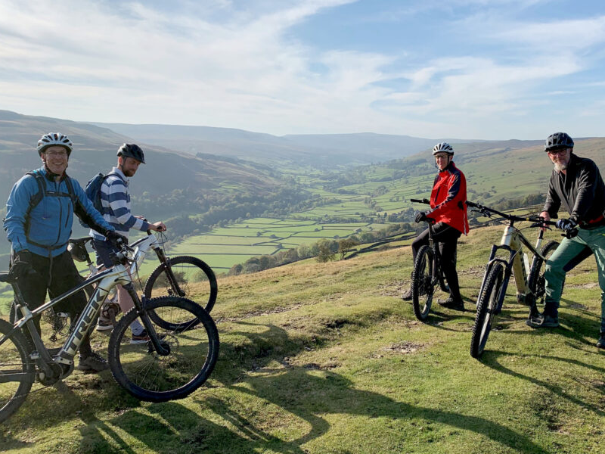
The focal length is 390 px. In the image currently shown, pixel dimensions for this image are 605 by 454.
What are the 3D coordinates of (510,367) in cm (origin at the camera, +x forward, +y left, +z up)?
(600, -337, -227)

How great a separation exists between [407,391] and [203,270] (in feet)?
17.9

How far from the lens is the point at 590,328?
7.45 meters

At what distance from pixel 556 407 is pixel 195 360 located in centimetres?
539

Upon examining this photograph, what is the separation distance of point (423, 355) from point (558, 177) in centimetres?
432

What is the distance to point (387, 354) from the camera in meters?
6.86

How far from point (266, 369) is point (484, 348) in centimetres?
386

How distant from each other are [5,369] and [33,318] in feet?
2.26

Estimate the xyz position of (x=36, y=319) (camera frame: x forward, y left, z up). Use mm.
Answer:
(5907, 3799, -1337)

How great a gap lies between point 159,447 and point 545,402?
490 cm

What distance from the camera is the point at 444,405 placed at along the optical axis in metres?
5.03

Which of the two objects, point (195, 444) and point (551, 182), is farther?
point (551, 182)

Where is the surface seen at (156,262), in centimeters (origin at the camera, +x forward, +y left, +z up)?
(983, 355, -89)

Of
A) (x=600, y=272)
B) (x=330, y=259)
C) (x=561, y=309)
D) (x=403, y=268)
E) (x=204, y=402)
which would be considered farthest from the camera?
(x=330, y=259)

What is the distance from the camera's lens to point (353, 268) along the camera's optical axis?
18250 mm

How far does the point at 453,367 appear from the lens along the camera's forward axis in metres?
6.15

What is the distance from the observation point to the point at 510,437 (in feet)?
14.1

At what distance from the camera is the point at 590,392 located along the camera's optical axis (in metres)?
5.15

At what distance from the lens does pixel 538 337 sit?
708 centimetres

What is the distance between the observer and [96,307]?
587 cm

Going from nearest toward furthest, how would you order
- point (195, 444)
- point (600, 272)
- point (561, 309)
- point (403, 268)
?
point (195, 444) < point (600, 272) < point (561, 309) < point (403, 268)

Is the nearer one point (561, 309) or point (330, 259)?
point (561, 309)

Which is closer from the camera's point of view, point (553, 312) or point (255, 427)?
point (255, 427)
